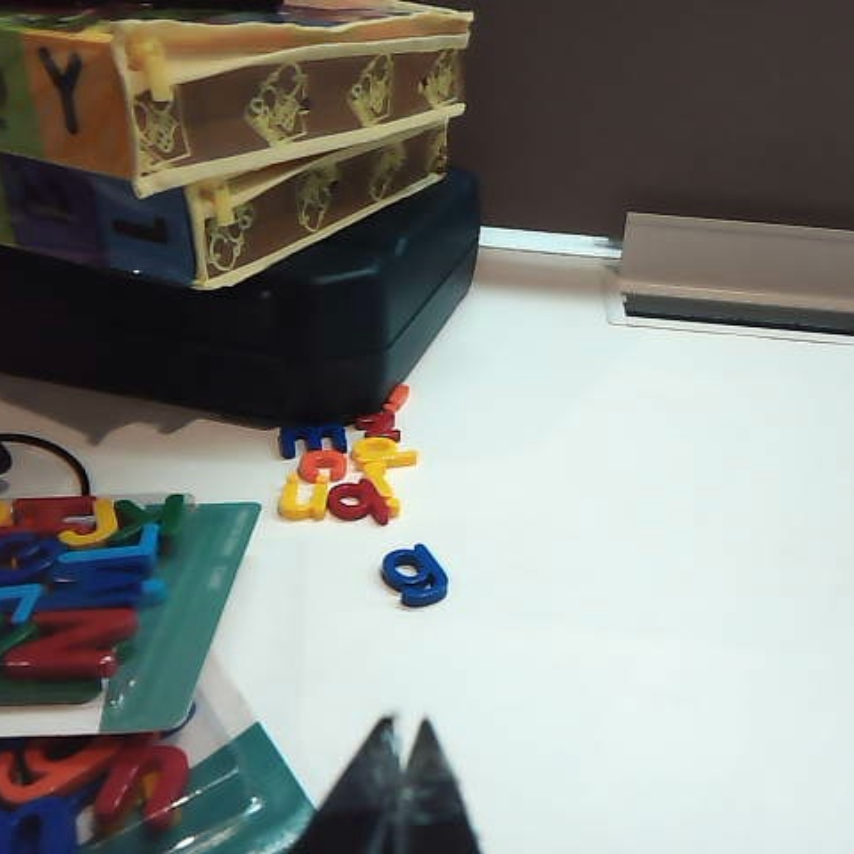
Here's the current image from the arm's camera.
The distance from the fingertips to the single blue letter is two hundred fifty-one millimetres.
